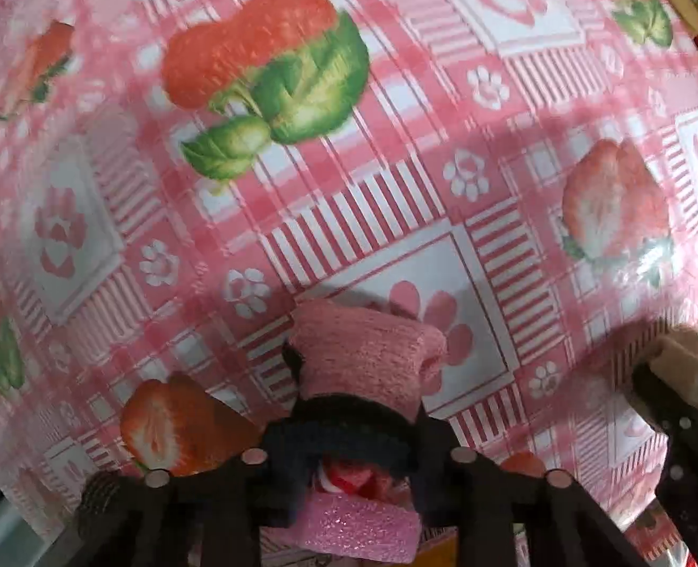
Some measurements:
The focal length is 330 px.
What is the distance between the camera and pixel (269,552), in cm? About 13.7 cm.
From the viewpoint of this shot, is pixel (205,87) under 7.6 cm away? No.
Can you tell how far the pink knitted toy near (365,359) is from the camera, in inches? About 3.6 in.
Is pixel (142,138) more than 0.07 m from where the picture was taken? Yes.
